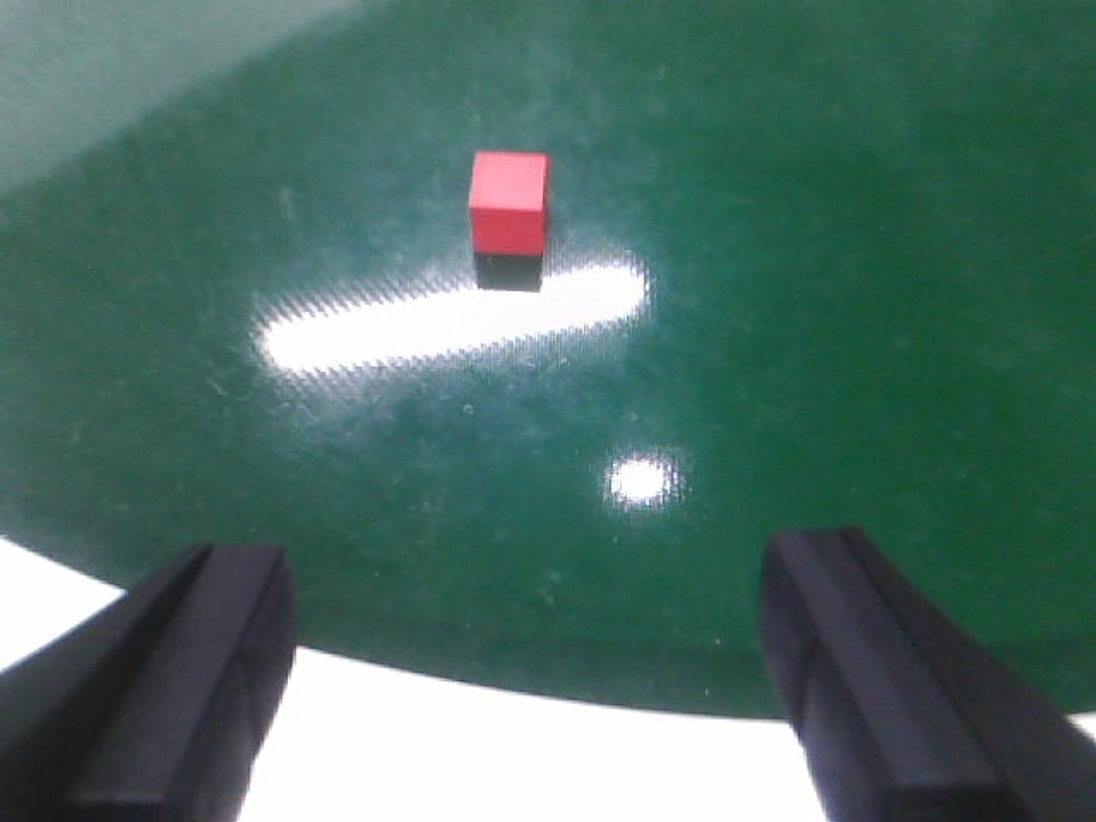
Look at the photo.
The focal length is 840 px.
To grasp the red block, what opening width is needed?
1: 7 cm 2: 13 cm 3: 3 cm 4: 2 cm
3

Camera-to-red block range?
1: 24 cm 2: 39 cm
2

